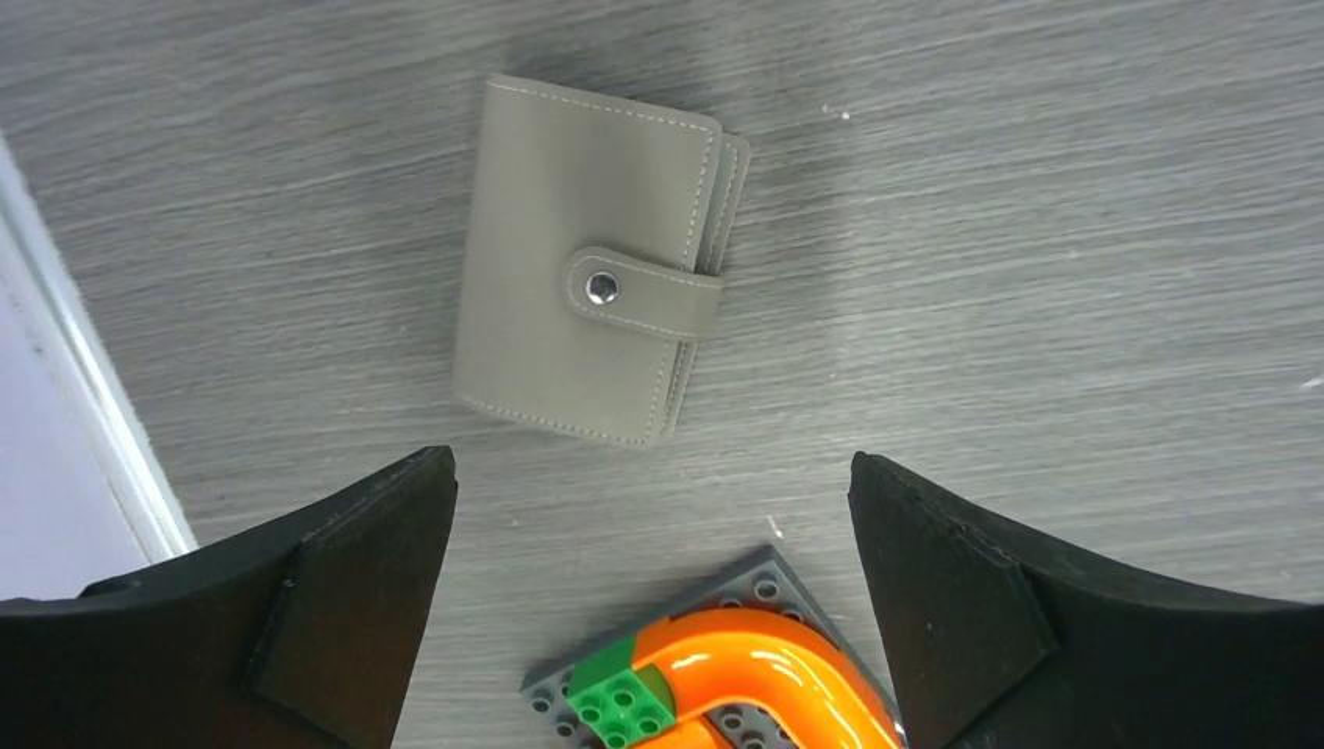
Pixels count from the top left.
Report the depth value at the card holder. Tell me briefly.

Roughly 19.2 centimeters from the viewpoint.

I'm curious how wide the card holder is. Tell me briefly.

About 8.0 centimeters across.

